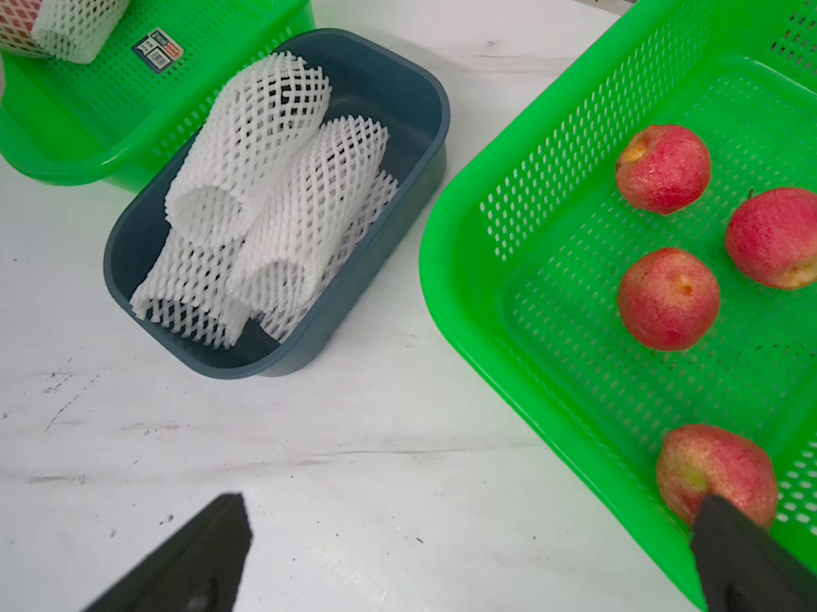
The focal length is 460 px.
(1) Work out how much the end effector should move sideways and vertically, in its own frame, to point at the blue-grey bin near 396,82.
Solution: 6.1 centimeters left, 4.9 centimeters up
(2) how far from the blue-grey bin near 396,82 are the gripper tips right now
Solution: 33.4 centimeters
